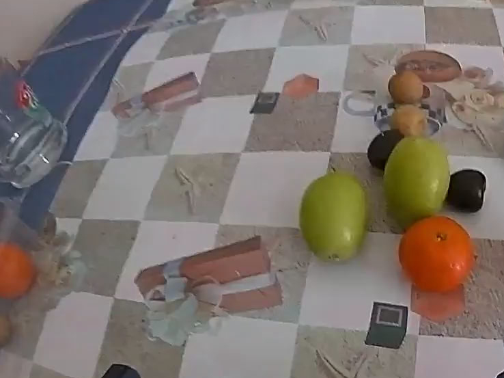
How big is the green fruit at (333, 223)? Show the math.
Actual size ~ 5.0 cm
Edges: (333, 171), (333, 260)
Apparent size = 260 - 171 = 89 px
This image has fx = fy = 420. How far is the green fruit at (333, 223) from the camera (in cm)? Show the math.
Depth = focal length * actual size / apparent size = 420 * 5.0 / 89 = 23.6 cm
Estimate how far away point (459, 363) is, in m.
0.202
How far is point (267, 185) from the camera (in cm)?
28.2
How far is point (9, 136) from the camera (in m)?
0.302
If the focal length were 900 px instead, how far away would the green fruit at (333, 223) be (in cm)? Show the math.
Depth = focal length * actual size / apparent size = 900 * 5.0 / 89 = 50.6 cm
